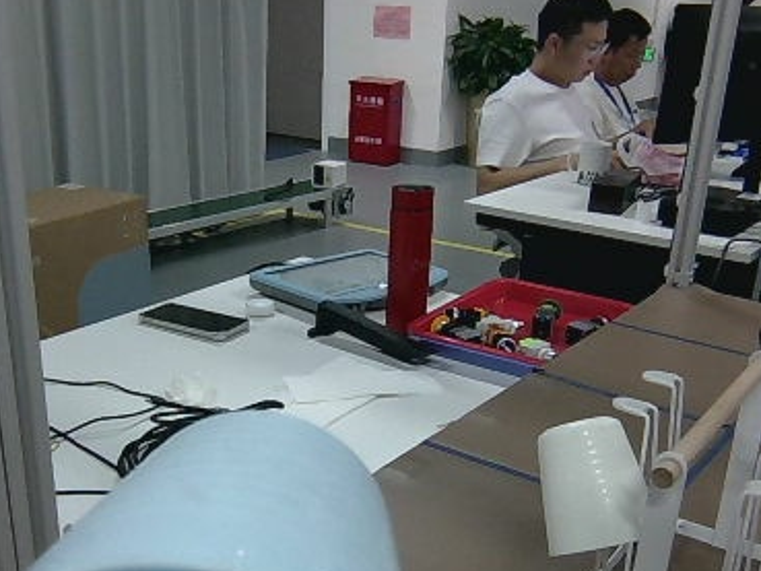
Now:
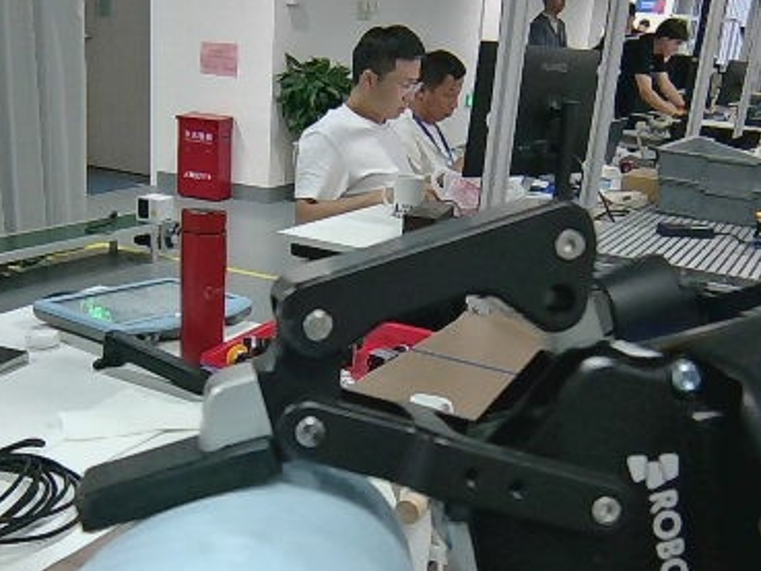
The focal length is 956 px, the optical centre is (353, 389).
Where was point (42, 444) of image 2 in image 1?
[280, 405]
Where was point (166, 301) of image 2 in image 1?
[367, 273]
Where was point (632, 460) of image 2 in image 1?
moved
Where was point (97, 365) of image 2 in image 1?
[311, 334]
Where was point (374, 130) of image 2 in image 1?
[557, 95]
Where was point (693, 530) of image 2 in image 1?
moved
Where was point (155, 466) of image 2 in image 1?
moved
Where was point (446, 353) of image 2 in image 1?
[648, 325]
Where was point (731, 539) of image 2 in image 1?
moved
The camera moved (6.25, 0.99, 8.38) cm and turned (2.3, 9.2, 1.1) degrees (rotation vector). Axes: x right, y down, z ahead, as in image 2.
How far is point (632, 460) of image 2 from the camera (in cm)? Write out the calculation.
Same point in image 1: it moved, so can't triangulate
Depth by eye ≈ 18.5 cm
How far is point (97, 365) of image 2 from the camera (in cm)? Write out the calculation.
Same point in image 1: (311, 334)
Lens distortion: small
With the camera's turn undone = (311, 334) rotated by (-2.3, -9.2, -1.1) degrees = (154, 374)
Shift in x = 154 − 97 = 57 px
Pixels from centre = 154 − 353 = -199 px
Depth = (focal length × move right − pixels from centre × move ahead) / shift = (956 × 6.25 − (-199) × 8.38) / 57 = (5975 − (-1667.62)) / 57 = 7642.62 / 57 = 134.1 cm
